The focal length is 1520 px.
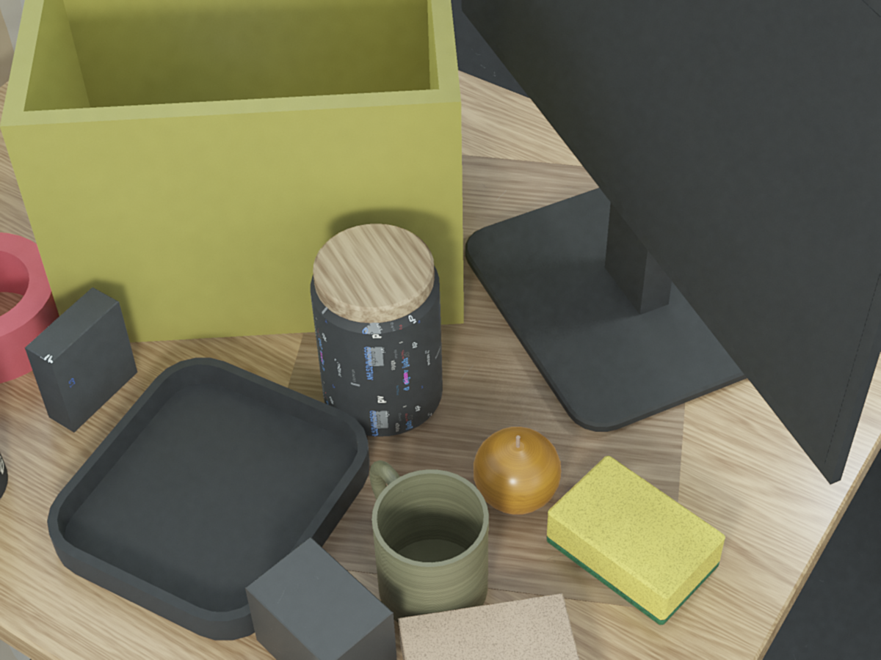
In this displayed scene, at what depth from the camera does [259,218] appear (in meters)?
1.062

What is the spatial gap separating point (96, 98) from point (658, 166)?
18.54 inches

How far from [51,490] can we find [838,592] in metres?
1.231

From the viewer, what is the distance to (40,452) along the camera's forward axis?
1.087 metres

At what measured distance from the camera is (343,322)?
1001 mm

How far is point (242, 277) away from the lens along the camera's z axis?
3.630 feet

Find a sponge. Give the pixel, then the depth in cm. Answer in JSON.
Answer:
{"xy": [634, 539], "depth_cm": 98.6}

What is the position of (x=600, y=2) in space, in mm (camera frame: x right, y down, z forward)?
(106, -217, 1006)

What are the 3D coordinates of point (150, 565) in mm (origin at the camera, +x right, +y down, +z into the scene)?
(-195, 158, 1019)

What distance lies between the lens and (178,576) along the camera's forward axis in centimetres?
101.3

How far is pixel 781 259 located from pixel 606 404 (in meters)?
0.232

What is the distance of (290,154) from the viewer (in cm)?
101.9

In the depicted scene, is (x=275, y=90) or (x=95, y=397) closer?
(x=95, y=397)

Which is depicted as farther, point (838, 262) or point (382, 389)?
point (382, 389)

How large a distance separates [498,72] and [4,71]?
4.423ft

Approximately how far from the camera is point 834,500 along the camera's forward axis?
1.047m

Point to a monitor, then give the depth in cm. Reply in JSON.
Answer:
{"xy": [703, 195], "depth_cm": 96.2}

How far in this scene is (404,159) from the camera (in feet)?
3.375

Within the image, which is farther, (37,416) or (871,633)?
(871,633)
